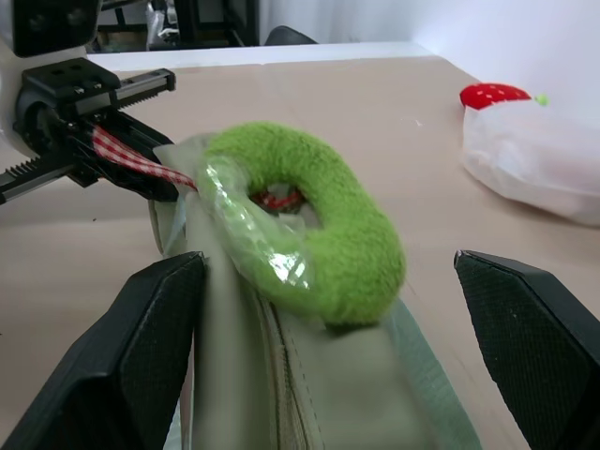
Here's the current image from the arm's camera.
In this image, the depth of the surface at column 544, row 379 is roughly 2.6in.
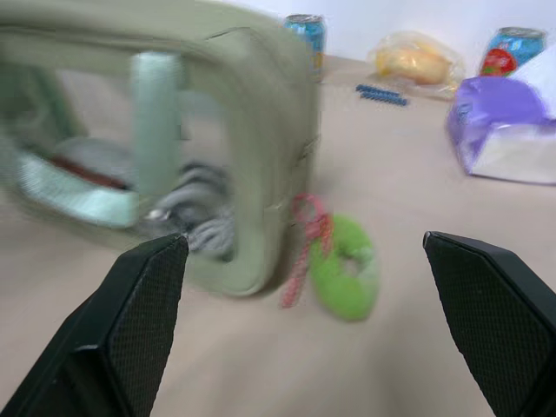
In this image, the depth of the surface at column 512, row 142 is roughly 12.3in.
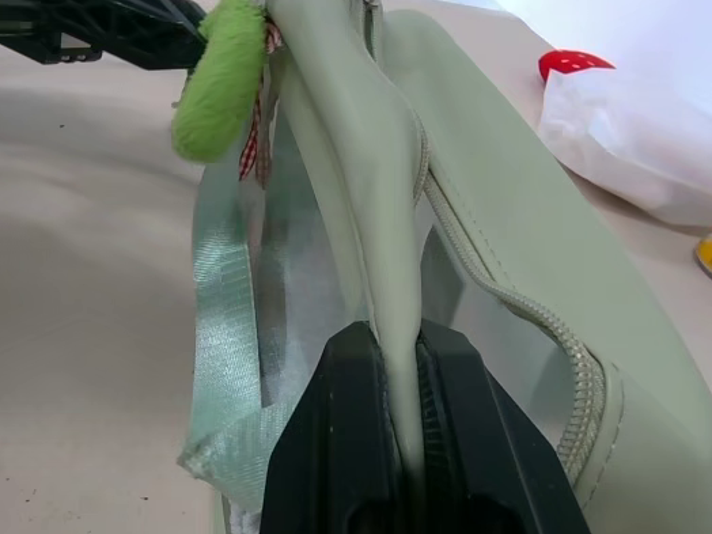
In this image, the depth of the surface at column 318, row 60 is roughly 5.2in.
